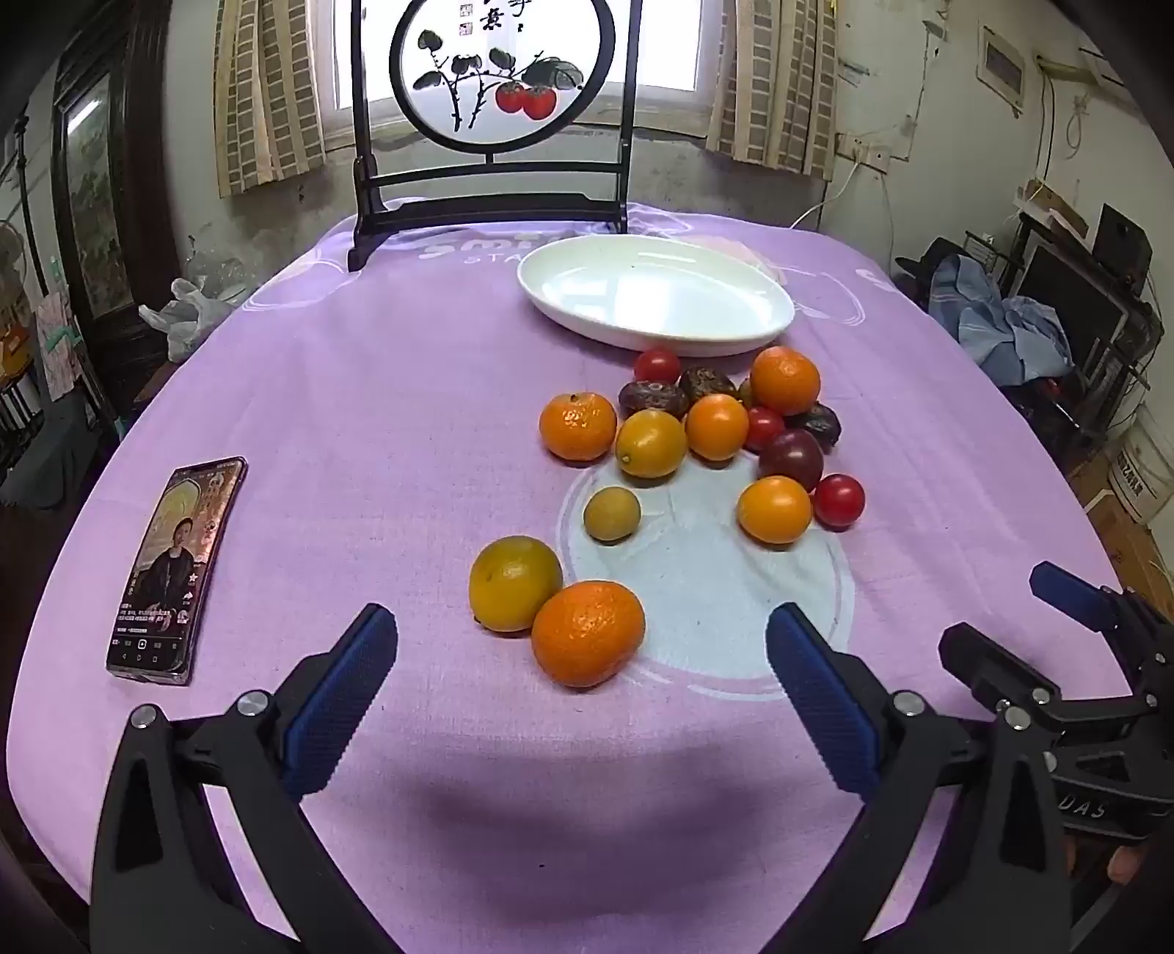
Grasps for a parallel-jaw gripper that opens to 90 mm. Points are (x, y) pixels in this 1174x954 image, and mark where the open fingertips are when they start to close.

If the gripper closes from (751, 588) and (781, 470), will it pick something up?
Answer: No

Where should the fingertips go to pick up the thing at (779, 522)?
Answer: [[704, 498], [831, 540]]

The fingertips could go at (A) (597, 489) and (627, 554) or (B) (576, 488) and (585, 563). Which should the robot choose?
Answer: A

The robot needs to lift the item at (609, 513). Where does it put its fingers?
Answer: [[568, 512], [657, 527]]

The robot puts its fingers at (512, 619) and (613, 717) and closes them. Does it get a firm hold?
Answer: Yes

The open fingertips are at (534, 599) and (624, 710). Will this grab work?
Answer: Yes

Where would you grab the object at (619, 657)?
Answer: [[500, 710], [660, 584]]

